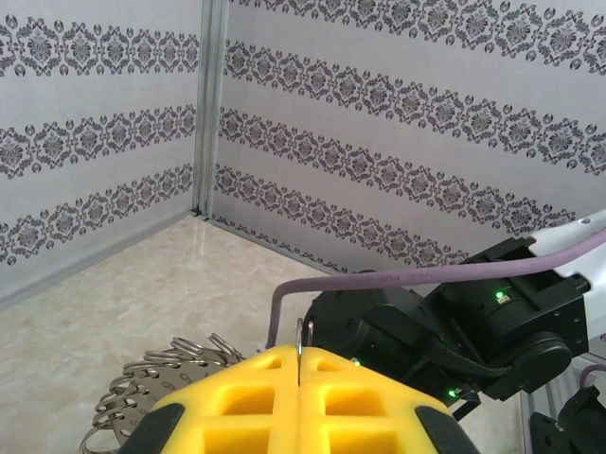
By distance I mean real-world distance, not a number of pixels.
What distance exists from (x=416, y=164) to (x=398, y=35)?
8.63 inches

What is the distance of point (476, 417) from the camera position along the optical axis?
50.6cm

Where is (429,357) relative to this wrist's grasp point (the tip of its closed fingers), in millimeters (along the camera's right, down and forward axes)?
(79, 42, 130)

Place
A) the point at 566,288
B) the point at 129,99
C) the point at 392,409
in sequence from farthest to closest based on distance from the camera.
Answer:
the point at 129,99, the point at 566,288, the point at 392,409

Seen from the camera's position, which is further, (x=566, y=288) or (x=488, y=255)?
(x=488, y=255)

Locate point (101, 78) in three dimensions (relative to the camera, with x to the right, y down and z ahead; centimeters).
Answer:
(-30.9, -24.1, 58.4)

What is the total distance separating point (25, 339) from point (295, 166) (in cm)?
54.5

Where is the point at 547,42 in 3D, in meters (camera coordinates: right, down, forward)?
(0.366, -0.274, 0.536)

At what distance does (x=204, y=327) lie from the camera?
0.56 meters

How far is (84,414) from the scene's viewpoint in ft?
1.37

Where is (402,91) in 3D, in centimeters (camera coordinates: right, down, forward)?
(18.4, -24.1, 64.4)

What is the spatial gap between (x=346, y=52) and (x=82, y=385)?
0.65 metres

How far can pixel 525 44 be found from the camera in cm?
54.8

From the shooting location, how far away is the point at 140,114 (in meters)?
0.68

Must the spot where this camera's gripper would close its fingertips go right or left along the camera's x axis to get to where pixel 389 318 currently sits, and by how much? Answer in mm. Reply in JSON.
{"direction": "right", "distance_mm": 53}

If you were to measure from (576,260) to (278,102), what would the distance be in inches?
24.70

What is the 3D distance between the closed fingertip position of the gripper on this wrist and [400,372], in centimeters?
15.7

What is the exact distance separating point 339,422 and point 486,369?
19.5 cm

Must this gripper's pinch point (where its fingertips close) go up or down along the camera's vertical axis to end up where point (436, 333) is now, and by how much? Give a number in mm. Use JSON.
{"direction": "down", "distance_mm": 27}

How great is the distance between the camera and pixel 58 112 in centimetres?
54.1

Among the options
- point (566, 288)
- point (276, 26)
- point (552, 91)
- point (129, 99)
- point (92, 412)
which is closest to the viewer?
point (566, 288)

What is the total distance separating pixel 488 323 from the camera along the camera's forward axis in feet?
0.74

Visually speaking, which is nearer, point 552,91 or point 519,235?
point 552,91

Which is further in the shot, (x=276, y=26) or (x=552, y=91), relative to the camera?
(x=276, y=26)

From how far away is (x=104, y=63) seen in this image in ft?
1.91

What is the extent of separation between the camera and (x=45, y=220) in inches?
23.02

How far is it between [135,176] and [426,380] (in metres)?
0.66
